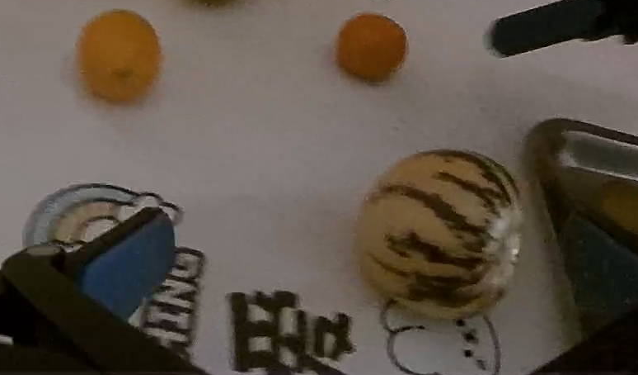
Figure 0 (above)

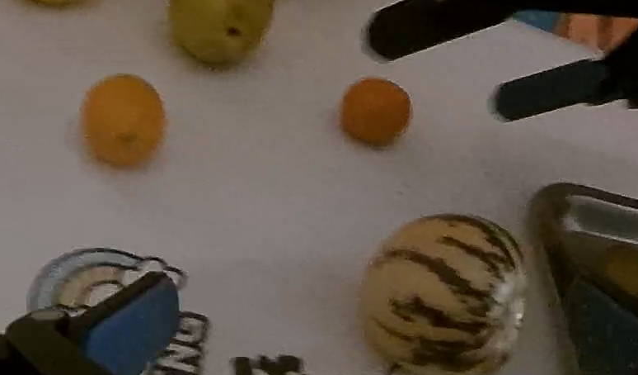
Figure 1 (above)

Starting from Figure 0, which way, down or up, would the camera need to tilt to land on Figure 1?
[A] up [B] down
A
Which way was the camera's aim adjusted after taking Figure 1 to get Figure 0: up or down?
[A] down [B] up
A
